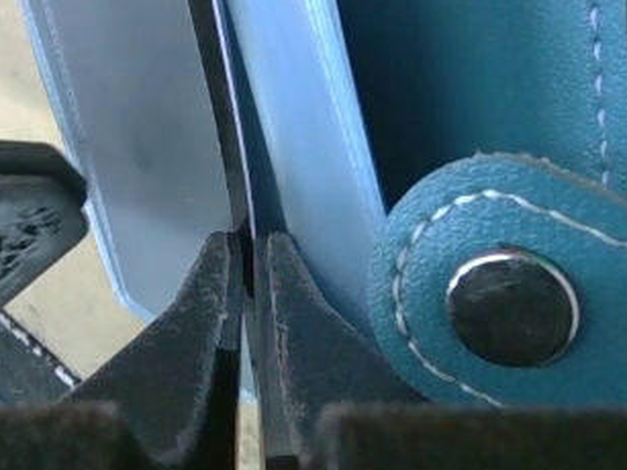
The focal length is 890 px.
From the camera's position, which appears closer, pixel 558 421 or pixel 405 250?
pixel 558 421

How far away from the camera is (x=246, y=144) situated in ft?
0.453

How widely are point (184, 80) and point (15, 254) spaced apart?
0.141ft

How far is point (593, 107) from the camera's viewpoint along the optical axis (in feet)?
0.305

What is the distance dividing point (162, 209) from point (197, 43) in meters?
0.047

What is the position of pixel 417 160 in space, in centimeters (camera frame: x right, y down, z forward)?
(1.3, -1.0, 11.7)

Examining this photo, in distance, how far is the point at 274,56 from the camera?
120 millimetres

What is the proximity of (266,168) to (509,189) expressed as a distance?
5.7 cm

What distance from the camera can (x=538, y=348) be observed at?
0.087 metres

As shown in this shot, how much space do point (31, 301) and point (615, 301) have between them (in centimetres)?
26.7

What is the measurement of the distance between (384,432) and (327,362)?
0.184 feet

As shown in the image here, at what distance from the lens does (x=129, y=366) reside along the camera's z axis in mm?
88

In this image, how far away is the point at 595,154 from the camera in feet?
0.313

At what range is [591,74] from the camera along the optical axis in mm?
91

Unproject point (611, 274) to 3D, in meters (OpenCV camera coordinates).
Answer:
(0.027, 0.003, 0.082)

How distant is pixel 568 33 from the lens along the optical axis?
91 millimetres

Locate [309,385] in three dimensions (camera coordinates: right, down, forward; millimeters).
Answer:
(-1, 14, 84)

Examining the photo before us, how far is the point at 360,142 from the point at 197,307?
0.093 feet

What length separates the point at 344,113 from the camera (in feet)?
0.359

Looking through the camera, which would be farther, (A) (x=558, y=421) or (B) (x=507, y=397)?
(B) (x=507, y=397)

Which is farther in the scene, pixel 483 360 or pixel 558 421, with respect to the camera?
pixel 483 360
